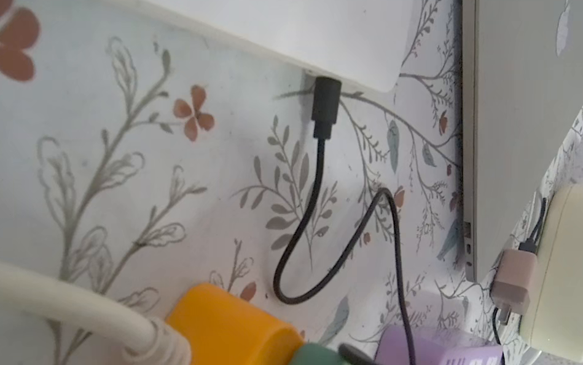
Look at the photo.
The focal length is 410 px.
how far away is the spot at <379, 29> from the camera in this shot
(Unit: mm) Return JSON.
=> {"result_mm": 141}
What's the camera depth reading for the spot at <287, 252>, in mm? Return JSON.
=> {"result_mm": 130}
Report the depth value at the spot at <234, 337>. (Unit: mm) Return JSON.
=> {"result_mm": 89}
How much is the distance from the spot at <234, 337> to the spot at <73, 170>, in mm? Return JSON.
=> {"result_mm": 47}
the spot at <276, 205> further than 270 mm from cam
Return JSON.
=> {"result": false}
